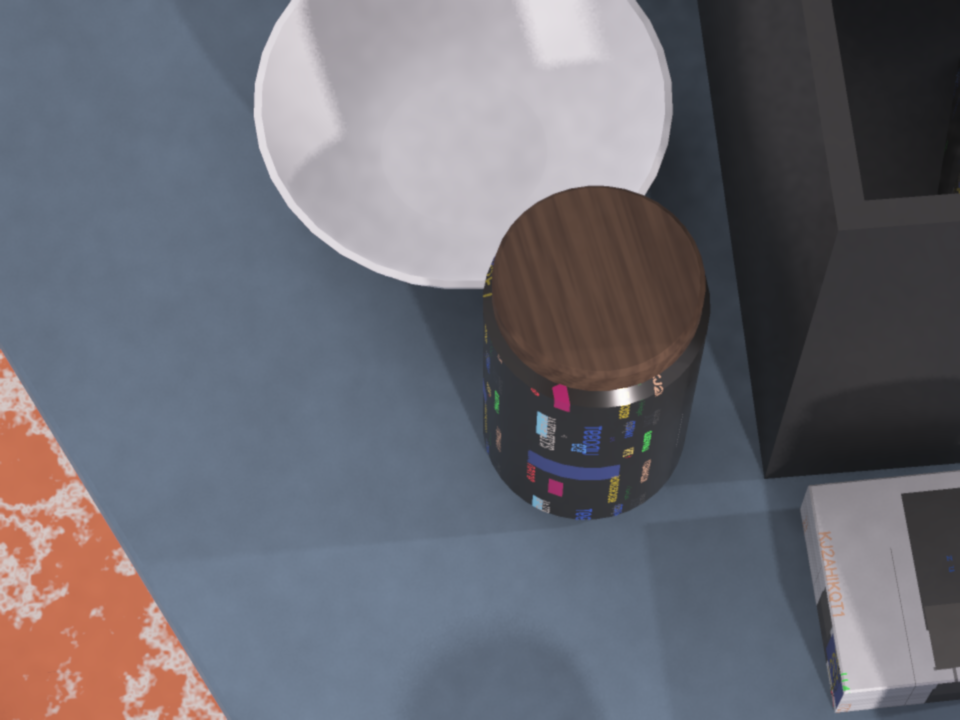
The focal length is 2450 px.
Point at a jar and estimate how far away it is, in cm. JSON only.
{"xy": [591, 350], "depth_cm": 83.7}
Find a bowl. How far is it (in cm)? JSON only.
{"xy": [454, 121], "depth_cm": 102.8}
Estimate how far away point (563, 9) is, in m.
1.02
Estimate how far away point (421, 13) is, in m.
1.03
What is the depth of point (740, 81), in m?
0.95
